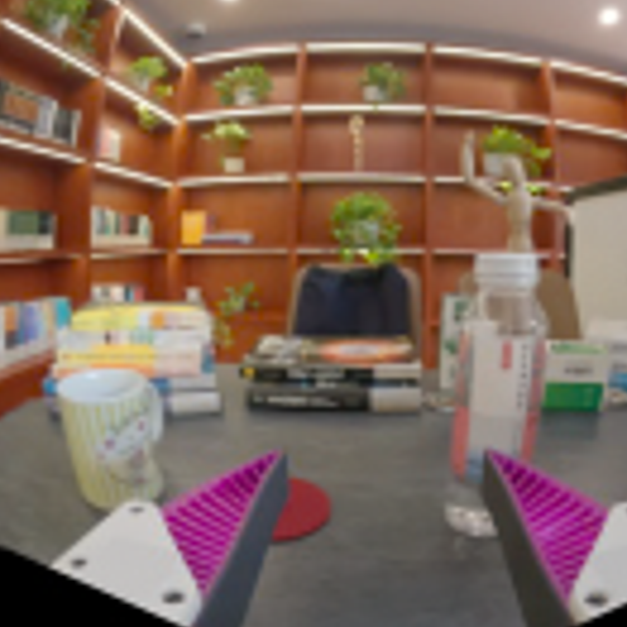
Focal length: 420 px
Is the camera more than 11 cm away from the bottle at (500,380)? Yes.
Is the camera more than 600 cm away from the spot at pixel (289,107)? No.
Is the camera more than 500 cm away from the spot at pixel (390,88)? No.
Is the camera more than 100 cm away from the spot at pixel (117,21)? Yes.
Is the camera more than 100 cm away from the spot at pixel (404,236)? Yes.
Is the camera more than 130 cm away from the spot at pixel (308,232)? Yes.
